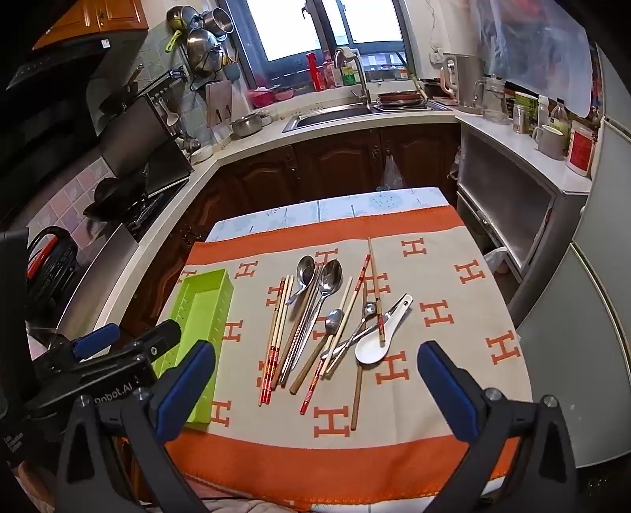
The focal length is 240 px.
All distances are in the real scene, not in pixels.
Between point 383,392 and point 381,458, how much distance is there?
0.09m

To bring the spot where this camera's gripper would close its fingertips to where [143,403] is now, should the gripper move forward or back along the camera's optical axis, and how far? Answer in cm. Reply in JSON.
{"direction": "back", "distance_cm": 6.9}

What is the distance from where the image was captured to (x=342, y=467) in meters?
0.22

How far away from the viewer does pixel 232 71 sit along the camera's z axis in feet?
3.17

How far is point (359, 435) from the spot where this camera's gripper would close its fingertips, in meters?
0.21

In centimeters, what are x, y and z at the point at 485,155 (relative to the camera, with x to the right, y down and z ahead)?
(62.5, -43.2, 65.5)

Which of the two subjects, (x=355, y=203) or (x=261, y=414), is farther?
(x=355, y=203)

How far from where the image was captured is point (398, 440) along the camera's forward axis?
229 millimetres

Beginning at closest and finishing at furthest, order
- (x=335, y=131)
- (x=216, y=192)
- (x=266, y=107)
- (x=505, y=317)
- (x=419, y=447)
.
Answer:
(x=419, y=447) → (x=505, y=317) → (x=335, y=131) → (x=216, y=192) → (x=266, y=107)

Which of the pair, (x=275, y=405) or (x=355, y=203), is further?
(x=355, y=203)

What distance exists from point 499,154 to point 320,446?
91.7cm

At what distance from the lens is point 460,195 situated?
91.4cm

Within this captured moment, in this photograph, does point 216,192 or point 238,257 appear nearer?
point 238,257

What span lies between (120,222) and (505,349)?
1.16 meters

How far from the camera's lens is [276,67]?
3.620ft

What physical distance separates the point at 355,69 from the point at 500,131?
93.7cm

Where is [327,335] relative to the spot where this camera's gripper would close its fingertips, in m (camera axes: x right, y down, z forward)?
(0.015, 0.059, 0.225)

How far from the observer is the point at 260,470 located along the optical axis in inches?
9.15

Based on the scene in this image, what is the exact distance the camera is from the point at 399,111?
0.85 metres

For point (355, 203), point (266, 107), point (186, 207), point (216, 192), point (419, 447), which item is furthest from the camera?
point (266, 107)

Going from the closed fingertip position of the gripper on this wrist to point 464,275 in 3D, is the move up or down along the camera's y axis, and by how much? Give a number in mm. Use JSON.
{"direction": "up", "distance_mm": 31}

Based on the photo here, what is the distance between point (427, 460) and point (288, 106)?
5.310 feet

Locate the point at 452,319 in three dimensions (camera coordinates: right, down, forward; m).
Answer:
(0.208, 0.072, 0.322)

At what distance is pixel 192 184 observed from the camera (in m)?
0.79

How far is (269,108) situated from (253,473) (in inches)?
63.30

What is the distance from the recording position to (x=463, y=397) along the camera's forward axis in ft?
0.23

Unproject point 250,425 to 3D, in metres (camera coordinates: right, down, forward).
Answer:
(-0.093, 0.217, 0.283)
